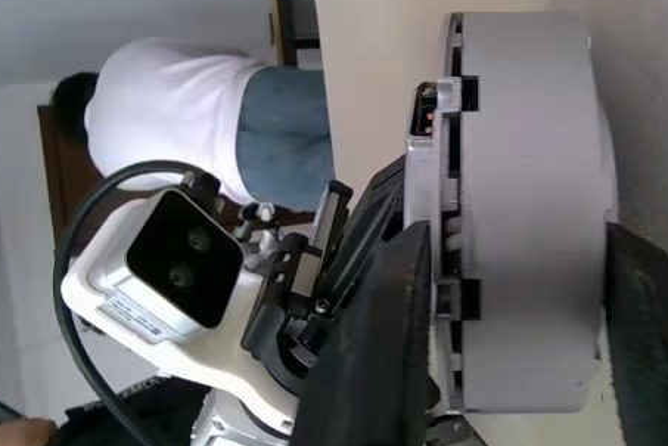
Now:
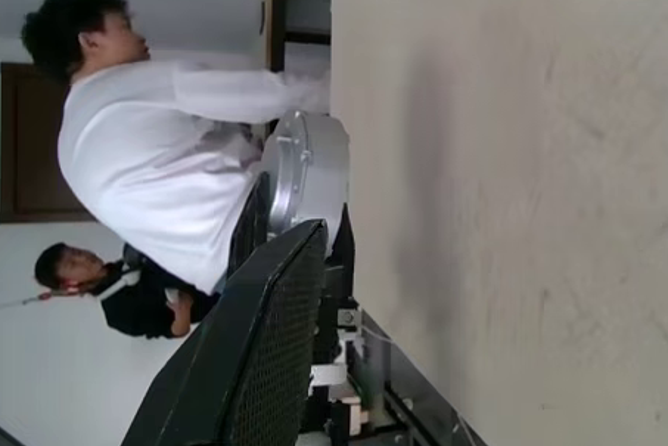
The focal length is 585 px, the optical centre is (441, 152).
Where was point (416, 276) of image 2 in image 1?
hidden
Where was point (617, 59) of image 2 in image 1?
hidden
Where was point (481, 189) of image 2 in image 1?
hidden
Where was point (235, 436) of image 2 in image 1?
on the gripper
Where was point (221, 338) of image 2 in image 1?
on the gripper
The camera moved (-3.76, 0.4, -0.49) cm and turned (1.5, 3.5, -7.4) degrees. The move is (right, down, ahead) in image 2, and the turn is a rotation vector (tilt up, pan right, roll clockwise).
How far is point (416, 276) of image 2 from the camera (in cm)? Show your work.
In image 1: hidden, so can't triangulate
Estimated depth ~ 41.4 cm
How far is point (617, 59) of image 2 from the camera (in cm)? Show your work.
In image 1: hidden, so can't triangulate
Estimated depth ~ 20.6 cm
